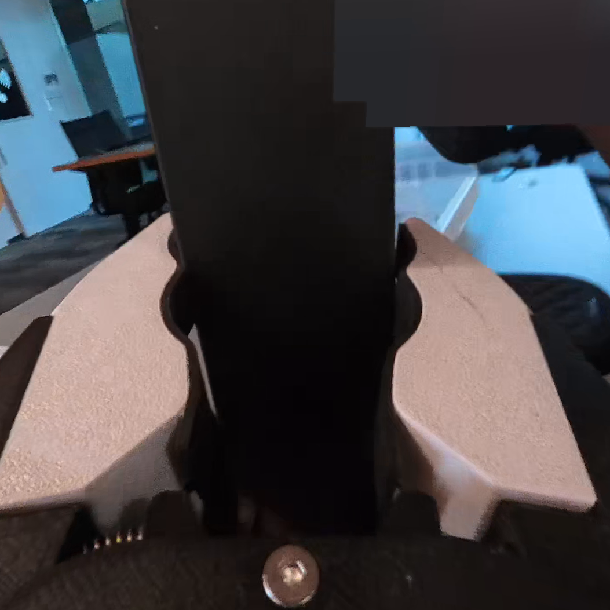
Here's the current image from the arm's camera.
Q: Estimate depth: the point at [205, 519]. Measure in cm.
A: 12.3 cm
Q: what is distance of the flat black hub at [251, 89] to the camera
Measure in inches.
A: 3.2 in
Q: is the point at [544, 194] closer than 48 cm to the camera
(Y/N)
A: N
